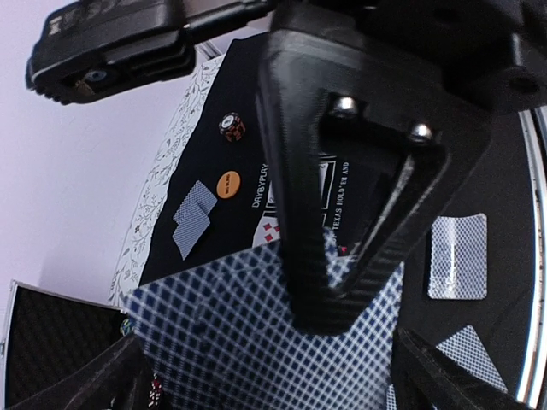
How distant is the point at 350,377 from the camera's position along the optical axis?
0.09m

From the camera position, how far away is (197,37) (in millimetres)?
73

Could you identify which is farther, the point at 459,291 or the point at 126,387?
the point at 459,291

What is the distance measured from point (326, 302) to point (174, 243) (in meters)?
0.46

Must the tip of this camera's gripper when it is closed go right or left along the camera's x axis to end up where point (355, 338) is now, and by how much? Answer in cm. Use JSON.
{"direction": "right", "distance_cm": 2.8}

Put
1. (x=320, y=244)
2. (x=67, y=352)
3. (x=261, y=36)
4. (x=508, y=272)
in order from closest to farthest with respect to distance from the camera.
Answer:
1. (x=320, y=244)
2. (x=508, y=272)
3. (x=67, y=352)
4. (x=261, y=36)

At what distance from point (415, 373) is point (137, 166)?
667mm

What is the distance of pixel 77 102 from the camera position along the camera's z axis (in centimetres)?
8.5

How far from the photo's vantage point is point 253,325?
7.7 cm

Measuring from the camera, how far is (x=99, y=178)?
0.54m

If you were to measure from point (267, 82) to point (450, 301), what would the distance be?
11.31 inches

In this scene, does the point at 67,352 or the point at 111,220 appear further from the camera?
the point at 111,220

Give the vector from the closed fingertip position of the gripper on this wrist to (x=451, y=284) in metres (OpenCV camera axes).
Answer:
(0.179, 0.030, 0.151)

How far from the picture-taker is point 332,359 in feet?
0.28

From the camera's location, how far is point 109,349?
0.07 metres

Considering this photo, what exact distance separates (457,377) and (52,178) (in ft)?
2.05

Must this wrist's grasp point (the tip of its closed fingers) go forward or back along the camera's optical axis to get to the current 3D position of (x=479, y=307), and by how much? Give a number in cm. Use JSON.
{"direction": "forward", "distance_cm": 13.0}

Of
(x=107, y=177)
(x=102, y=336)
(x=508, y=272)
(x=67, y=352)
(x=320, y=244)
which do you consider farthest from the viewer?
(x=107, y=177)

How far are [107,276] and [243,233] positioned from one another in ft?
1.19

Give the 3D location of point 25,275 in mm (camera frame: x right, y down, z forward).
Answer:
(-463, 139, 400)

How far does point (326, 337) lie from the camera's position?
0.09m

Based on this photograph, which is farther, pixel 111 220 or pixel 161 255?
pixel 111 220

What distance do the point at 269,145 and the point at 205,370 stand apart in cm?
6.3

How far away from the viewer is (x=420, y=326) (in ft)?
0.82

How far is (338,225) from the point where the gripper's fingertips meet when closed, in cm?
26.8

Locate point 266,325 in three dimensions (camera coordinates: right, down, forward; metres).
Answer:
(-0.001, 0.036, 0.078)

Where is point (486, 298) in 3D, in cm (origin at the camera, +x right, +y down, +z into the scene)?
(21.3, 9.6, 22.3)
